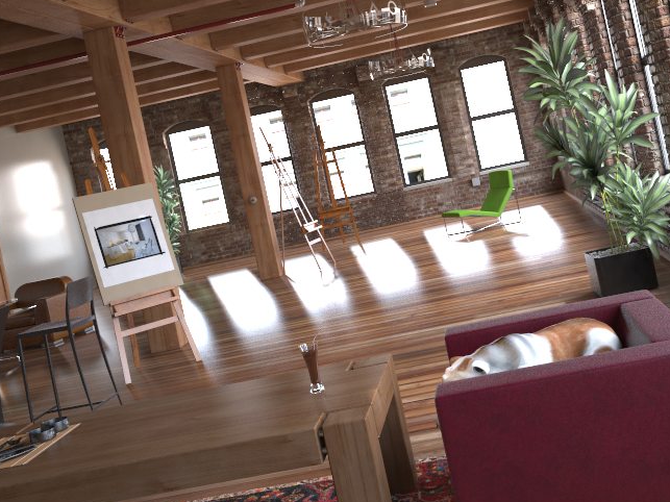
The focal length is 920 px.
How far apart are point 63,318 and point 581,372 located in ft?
31.0

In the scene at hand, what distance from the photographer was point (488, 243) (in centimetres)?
1171

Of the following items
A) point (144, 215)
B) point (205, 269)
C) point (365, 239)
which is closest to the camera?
point (144, 215)

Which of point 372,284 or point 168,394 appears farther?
point 372,284

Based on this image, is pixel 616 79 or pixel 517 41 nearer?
pixel 616 79

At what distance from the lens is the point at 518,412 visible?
113 inches

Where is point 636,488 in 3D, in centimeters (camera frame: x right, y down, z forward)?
(92, 72, 284)

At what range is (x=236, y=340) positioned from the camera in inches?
340

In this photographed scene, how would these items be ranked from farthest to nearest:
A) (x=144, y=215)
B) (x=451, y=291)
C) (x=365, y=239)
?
(x=365, y=239) > (x=451, y=291) > (x=144, y=215)

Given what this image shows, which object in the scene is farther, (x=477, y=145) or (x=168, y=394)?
(x=477, y=145)

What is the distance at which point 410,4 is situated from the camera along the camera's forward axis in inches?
437

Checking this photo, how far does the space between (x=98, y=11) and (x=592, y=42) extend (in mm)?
4956

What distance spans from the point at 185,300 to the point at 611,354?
10.4 meters

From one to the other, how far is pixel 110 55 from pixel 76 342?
3840 mm

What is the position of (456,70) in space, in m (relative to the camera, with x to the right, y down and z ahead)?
(2.30, -3.42, 17.15)

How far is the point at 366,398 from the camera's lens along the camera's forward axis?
328cm

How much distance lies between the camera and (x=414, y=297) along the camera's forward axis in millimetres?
8762

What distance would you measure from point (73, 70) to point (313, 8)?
5992 mm

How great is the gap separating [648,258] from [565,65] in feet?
5.07

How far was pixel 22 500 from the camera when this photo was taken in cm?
325

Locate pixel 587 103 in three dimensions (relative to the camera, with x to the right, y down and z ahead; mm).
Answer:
(1801, -1048, 6437)

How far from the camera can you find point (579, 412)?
2.84m

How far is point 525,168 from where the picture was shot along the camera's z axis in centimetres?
1721
